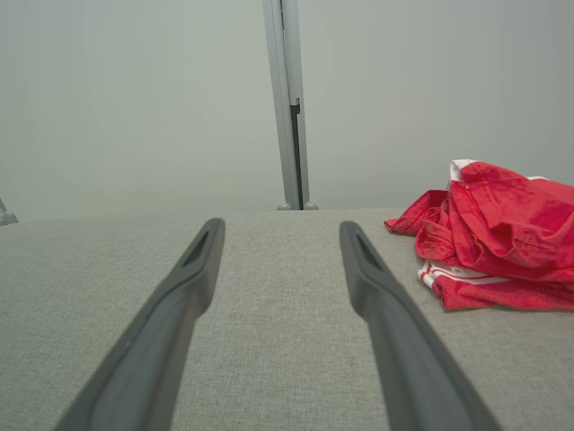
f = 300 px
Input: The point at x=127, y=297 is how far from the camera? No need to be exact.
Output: approximately 30 centimeters
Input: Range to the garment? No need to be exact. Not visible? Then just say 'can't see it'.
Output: approximately 23 centimeters
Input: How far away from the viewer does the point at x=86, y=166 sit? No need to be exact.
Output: approximately 82 centimeters
